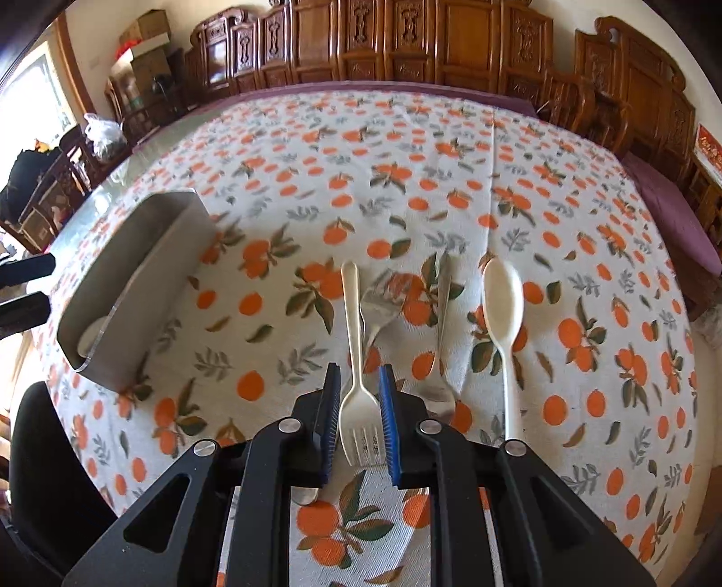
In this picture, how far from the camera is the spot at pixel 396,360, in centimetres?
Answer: Close to 17.8 centimetres.
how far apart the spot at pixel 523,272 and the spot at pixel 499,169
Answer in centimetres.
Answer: Approximately 17.0 centimetres.
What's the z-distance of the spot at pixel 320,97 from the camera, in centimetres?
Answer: Maybe 50.6 centimetres.
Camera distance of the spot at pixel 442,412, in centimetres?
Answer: About 15.3 centimetres.
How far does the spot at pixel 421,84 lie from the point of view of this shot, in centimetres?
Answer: About 85.9 centimetres.
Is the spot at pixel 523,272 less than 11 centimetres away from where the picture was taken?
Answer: nope
